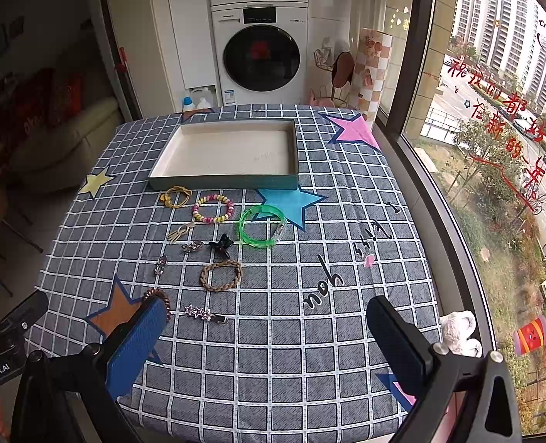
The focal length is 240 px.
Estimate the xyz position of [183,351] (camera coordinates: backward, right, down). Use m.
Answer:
(-0.263, -0.117, 0.171)

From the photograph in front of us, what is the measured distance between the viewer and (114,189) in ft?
1.481

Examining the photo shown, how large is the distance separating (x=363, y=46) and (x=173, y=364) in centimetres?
133.2

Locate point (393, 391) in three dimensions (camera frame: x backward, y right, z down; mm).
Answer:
(-223, 162, 221)

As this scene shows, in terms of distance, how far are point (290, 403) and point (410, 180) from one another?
1224mm

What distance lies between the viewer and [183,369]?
9.78 inches

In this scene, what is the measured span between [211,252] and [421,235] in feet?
3.520

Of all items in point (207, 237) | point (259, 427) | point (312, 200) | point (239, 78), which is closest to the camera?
point (259, 427)

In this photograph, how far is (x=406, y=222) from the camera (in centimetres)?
38.7

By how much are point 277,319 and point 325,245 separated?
0.449 ft

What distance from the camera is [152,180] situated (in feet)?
1.364

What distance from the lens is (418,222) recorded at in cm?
104.9

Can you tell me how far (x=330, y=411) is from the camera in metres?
0.216

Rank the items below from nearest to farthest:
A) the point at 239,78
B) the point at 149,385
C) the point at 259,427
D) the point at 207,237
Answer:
the point at 259,427
the point at 149,385
the point at 207,237
the point at 239,78

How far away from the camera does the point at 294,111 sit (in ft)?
2.041

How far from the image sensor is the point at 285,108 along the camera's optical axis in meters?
0.632

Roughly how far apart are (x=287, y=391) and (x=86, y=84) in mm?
1919

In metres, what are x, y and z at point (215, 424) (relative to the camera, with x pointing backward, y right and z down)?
(-0.202, -0.067, 0.245)

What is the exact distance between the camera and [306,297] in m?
0.311

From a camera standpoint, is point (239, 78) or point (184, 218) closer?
point (184, 218)

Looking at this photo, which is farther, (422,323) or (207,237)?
(207,237)

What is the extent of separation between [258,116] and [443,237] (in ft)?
2.944
